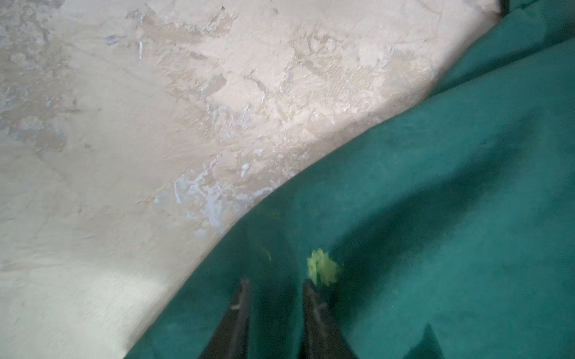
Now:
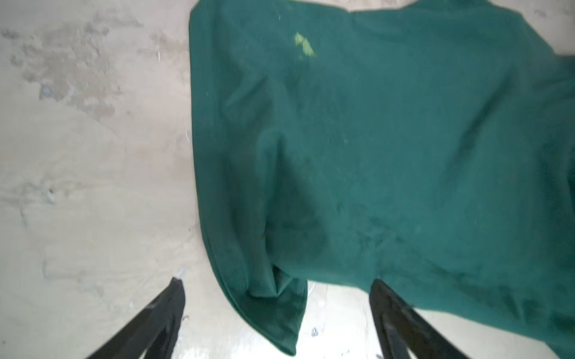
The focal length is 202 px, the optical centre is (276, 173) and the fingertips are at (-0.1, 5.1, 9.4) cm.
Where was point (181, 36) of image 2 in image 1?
[179, 16]
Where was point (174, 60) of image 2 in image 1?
[163, 58]
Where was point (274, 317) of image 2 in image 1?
out of view
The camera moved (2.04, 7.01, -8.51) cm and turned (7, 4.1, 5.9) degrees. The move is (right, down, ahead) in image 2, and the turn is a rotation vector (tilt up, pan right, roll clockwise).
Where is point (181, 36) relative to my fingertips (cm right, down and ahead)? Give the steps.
In image 1: (179, 16)
Lens distortion: small
Without the rotation = (179, 16) rotated by (-7, -4.1, -5.9) degrees = (155, 58)
Disparity in x = 155 − 181 = -26 px
Pixels from centre = 155 − 276 = -121 px
Depth = (focal length × move right − pixels from centre × move ahead) ÷ disparity = (202 × 2.04 − (-121) × (-8.51)) ÷ (-26) = (412.08 − 1029.71) ÷ (-26) = -617.63 ÷ (-26) = 23.8 cm
Right of the camera ≈ -11.2 cm
Down from the camera ≈ -15.2 cm
Offset = (right, down, depth) − fingertips = (-11.2, -15.2, 23.8) − (-0.1, 5.1, 9.4) = (-11.1, -20.3, 14.4) cm
Would the fingertips close on that exact spot? no
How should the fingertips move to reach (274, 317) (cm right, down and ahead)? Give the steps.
In image 1: out of view, so can't triangulate
Depth by eye ≈ 15.6 cm
Right of the camera ≈ -0.1 cm
Down from the camera ≈ 10.4 cm
Offset = (right, down, depth) − fingertips = (-0.1, 10.4, 15.6) − (-0.1, 5.1, 9.4) = (0.0, 5.3, 6.2) cm
Would the fingertips close on that exact spot? no
